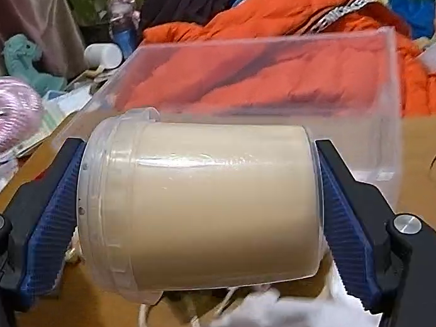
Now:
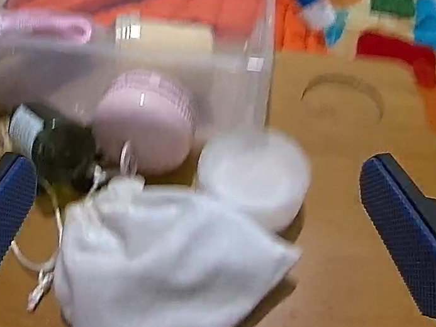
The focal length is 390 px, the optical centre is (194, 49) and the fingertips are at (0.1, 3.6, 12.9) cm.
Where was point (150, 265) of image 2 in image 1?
out of view
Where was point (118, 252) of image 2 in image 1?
out of view
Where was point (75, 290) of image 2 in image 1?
out of view
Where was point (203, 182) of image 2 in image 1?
[335, 289]
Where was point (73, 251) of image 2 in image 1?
out of view
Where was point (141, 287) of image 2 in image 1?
out of view
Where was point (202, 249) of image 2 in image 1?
out of view
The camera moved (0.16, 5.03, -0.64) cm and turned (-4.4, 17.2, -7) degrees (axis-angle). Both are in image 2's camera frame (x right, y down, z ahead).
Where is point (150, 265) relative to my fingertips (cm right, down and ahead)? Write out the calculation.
In image 1: out of view, so can't triangulate
Depth ≈ 14.6 cm
Right of the camera ≈ -1.9 cm
Down from the camera ≈ 9.2 cm
Offset = (right, down, depth) - fingertips = (-1.9, 9.2, 14.6) - (0.1, 3.6, 12.9) = (-2.0, 5.6, 1.7) cm
Between the fingers? no
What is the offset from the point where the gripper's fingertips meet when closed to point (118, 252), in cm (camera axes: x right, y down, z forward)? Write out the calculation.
In image 1: out of view, so can't triangulate
Depth ≈ 15.4 cm
Right of the camera ≈ -3.4 cm
Down from the camera ≈ 9.0 cm
Offset = (right, down, depth) - fingertips = (-3.4, 9.0, 15.4) - (0.1, 3.6, 12.9) = (-3.5, 5.4, 2.5) cm
Between the fingers? no
